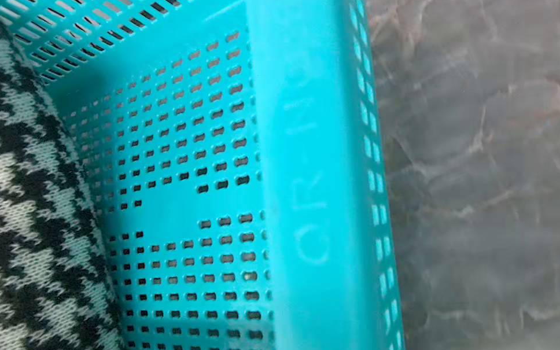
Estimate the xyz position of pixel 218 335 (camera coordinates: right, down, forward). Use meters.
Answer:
(-0.027, 0.070, 0.186)

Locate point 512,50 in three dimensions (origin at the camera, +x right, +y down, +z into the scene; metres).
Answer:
(0.095, -0.048, 0.146)

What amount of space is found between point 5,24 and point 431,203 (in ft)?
0.722

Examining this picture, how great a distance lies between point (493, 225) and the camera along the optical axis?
0.138 meters

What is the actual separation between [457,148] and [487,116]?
17 millimetres

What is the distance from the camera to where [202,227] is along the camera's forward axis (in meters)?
0.199

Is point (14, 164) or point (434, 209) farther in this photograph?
point (14, 164)

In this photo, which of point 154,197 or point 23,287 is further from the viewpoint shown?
point 154,197

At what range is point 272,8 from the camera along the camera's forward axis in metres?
0.070

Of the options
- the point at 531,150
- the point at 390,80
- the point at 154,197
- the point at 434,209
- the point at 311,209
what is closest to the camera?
the point at 311,209

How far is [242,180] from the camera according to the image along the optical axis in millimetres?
189

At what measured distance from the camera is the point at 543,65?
0.137m

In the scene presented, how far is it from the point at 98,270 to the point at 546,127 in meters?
0.216

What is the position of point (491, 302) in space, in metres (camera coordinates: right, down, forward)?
(0.079, 0.045, 0.133)

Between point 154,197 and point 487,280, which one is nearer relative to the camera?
point 487,280

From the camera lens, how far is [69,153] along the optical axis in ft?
0.722

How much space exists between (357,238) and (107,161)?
0.703 feet

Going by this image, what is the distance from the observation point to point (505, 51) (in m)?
0.147

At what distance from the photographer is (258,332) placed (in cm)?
17.4

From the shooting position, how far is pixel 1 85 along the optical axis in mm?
202

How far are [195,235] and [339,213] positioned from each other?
0.149 m

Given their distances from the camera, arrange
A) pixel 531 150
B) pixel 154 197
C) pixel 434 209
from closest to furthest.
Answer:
1. pixel 531 150
2. pixel 434 209
3. pixel 154 197
